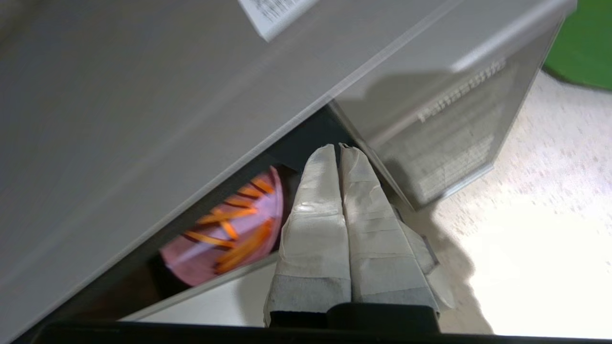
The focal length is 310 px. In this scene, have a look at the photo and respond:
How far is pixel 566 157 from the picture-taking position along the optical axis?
31.6 cm

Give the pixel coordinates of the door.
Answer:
(459,119)

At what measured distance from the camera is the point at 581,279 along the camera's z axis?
0.29 m

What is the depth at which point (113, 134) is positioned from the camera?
0.591 ft

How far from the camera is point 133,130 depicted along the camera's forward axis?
0.17m

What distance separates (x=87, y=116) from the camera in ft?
0.65

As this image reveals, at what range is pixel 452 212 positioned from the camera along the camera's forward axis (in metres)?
0.35

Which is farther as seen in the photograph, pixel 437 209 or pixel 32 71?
pixel 437 209

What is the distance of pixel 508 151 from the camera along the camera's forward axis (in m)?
0.34

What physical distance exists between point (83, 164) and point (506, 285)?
38.7 centimetres

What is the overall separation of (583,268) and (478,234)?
0.09 m

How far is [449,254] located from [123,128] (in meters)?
0.34

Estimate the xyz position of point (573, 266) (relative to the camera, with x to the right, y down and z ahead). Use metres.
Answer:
(0.261, 0.092, 0.296)

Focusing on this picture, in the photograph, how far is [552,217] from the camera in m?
0.31

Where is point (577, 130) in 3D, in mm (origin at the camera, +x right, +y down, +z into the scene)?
(282, -44, 317)

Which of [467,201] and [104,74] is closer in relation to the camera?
[104,74]

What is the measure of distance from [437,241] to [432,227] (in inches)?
0.69
